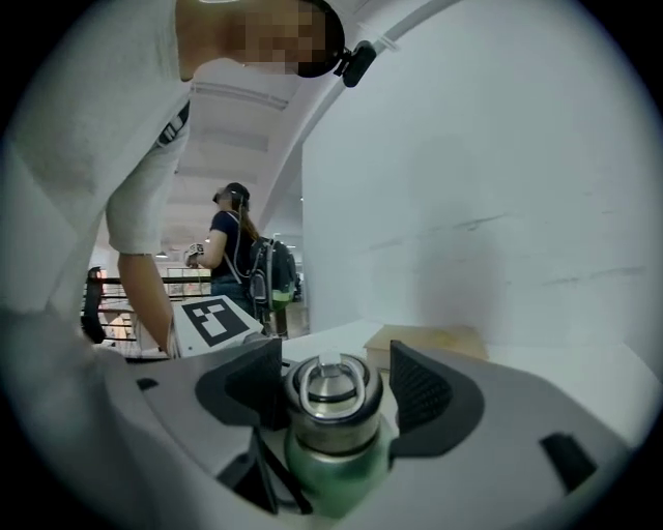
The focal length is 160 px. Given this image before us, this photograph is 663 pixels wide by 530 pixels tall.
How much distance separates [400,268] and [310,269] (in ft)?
2.237

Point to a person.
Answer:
(232,248)

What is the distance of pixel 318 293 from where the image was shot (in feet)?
3.134

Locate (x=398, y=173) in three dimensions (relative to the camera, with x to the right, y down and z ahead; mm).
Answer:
(218, -308, 464)

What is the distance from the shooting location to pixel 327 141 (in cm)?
82.9

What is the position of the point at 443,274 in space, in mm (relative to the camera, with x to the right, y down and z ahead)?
(290, 27, 364)

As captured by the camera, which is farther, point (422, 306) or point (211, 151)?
point (211, 151)

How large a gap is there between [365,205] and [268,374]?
633 mm

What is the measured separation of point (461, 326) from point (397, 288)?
23.6 centimetres

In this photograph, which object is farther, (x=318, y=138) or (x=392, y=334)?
(x=318, y=138)

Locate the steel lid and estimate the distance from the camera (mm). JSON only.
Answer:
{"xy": [333, 399], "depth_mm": 57}

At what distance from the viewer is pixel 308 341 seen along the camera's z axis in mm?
453

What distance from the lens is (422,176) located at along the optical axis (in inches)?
15.60

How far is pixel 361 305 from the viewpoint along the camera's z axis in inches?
25.12

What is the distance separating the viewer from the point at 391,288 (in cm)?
51.2

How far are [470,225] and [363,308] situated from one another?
478 mm

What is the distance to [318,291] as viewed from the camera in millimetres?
955

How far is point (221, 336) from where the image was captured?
10.4 cm

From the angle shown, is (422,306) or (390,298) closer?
(422,306)
